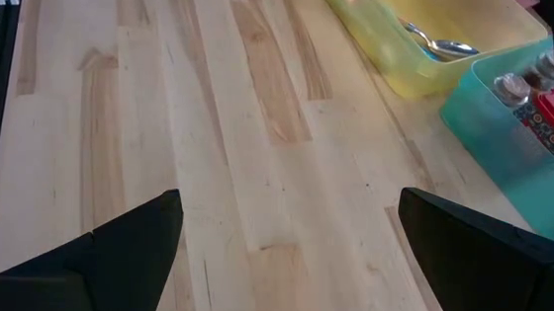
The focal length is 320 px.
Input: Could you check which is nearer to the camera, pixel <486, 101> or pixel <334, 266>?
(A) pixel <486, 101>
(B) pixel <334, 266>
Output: (B) pixel <334, 266>
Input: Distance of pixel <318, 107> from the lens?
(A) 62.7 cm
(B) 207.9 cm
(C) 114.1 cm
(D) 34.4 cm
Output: (D) 34.4 cm
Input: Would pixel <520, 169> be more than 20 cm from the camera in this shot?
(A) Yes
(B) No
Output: (A) Yes
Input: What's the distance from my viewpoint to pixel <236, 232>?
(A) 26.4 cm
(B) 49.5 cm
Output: (A) 26.4 cm
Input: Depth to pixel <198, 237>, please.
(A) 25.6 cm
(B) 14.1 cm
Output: (A) 25.6 cm
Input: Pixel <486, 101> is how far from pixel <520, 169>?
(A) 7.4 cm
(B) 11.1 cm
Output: (A) 7.4 cm
